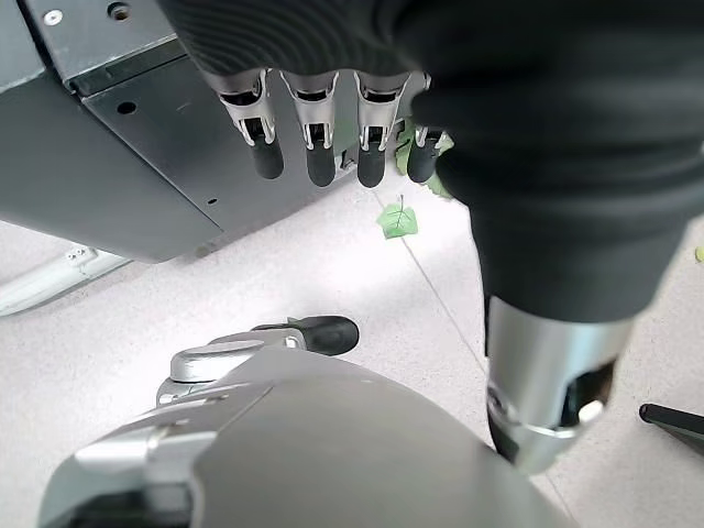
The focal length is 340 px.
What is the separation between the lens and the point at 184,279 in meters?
0.575

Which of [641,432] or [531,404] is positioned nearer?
[531,404]

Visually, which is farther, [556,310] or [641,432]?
[641,432]

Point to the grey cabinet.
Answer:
(131, 165)

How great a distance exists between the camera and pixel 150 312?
0.559 metres

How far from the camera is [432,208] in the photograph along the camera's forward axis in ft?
2.091

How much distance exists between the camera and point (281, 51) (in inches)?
2.94

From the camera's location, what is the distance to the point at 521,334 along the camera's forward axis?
67mm

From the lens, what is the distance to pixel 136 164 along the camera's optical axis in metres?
0.282

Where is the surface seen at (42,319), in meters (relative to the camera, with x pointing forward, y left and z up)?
(0.546, 0.503, -0.057)

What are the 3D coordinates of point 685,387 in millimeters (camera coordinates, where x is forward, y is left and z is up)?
(601, -571, -182)

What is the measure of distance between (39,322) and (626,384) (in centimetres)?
97.5

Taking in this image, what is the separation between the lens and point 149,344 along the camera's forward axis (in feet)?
1.799

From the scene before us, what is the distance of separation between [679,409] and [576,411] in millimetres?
750

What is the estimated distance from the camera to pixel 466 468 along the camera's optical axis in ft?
0.293

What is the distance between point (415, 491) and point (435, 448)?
19mm

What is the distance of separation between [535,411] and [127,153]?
0.315m

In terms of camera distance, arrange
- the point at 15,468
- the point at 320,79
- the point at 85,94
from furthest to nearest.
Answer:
the point at 15,468 → the point at 85,94 → the point at 320,79
